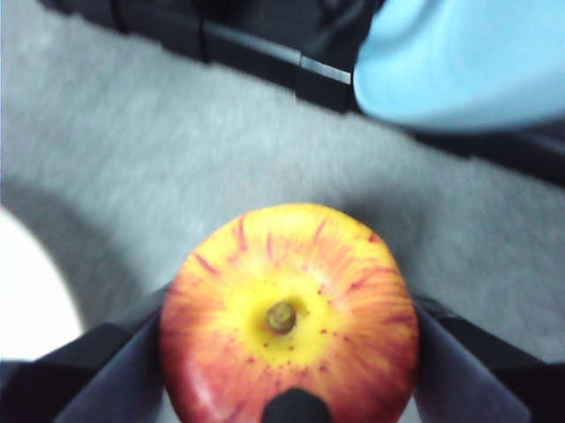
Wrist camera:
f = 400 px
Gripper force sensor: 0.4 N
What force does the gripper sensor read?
The gripper force sensor reads 0.4 N.

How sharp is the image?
Slightly soft and blurry

the spot at x=219, y=354 vs the spot at x=104, y=181, which is further away
the spot at x=104, y=181

Need depth of the spot at x=178, y=145 from the camera. Roughly is fine.
~180mm

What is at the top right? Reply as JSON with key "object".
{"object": "light blue object with a curved edge"}

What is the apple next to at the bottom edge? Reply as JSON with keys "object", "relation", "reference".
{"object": "apple", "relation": "next to", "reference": "black gripper fingers"}

